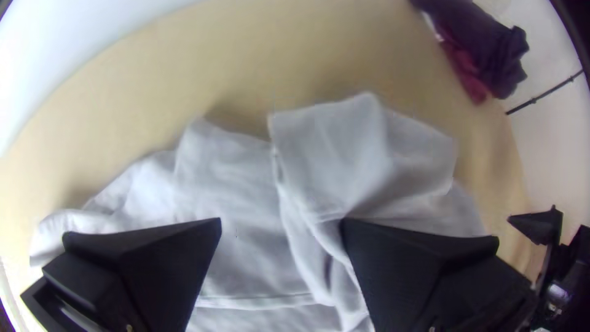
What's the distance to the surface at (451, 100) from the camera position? 221 mm
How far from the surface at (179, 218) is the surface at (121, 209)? 70 mm
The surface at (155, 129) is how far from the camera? 175 mm
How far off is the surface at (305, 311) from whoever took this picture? 129 mm
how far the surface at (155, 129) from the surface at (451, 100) 377 mm
